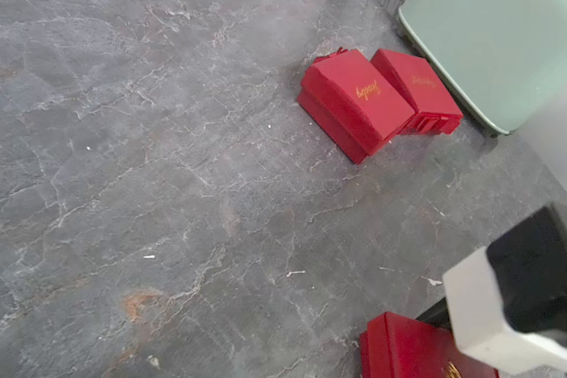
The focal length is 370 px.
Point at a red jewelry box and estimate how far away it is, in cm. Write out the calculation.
Position in the image: (351, 101)
Edge pixels: (314, 61), (388, 141)
Apparent size = √((388 − 314)² + (141 − 61)²) = 109 px
Real size ≈ 8.7 cm
Distance = focal length × real size ÷ apparent size = 370 × 8.7 ÷ 109 = 29.5 cm
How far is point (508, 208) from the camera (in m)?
0.442
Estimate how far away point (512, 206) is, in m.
0.450
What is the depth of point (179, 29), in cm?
30.2
